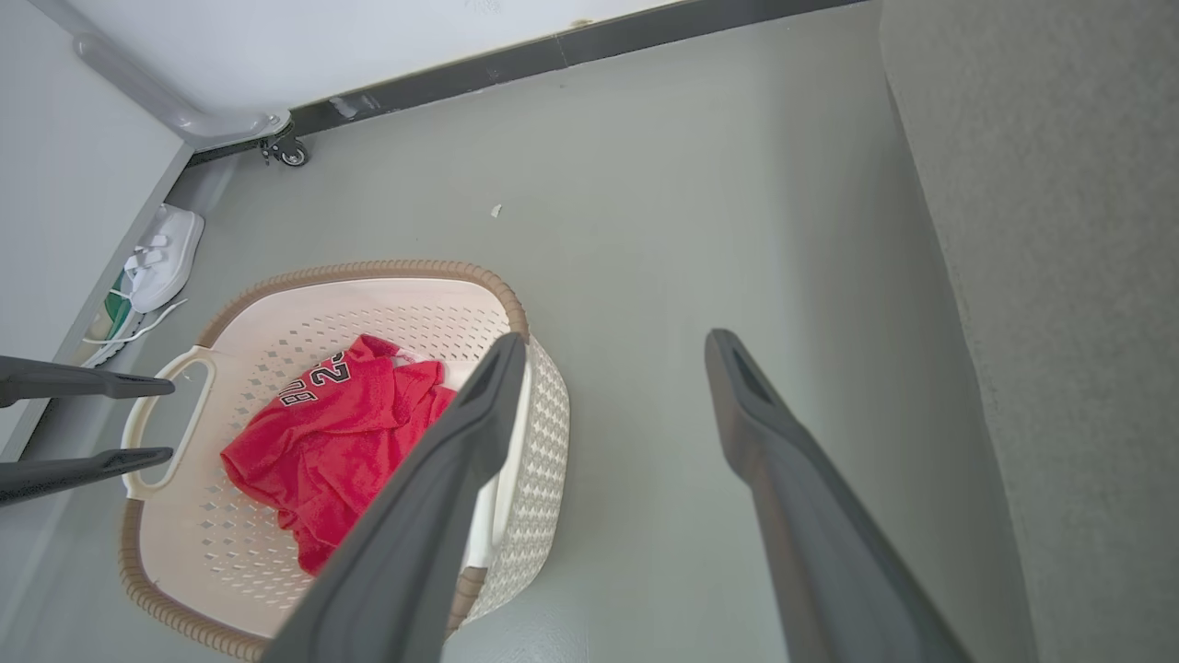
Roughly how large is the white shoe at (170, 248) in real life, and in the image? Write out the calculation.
Real size ≈ 16.8 cm
Edge pixels: (134, 308), (192, 212)
Apparent size = √((192 − 134)² + (308 − 212)²) = 112 px
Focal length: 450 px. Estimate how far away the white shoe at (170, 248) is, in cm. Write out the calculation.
Depth = focal length × real size ÷ apparent size = 450 × 16.8 ÷ 112 = 67.5 cm
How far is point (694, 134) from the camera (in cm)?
48.3
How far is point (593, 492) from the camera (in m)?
0.359
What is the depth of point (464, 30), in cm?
55.7
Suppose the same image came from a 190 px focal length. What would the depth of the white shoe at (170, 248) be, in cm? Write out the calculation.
Depth = focal length × real size ÷ apparent size = 190 × 16.8 ÷ 112 = 28.5 cm
